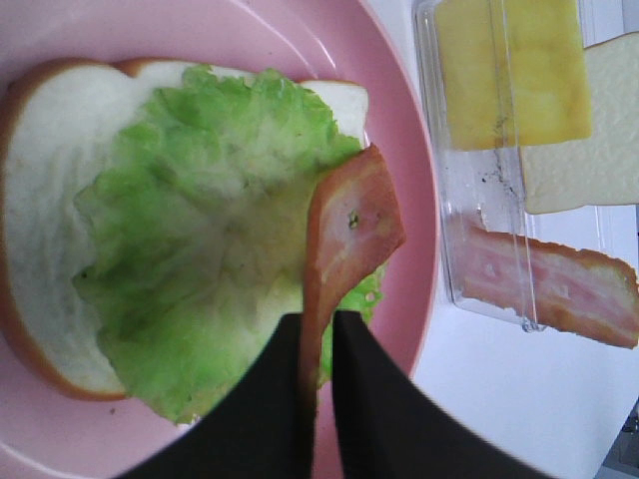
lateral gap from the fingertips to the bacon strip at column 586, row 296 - 12.6cm right
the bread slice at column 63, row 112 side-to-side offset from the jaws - 6.4cm left
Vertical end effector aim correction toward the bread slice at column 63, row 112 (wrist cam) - up
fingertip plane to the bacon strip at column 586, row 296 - 10.0cm
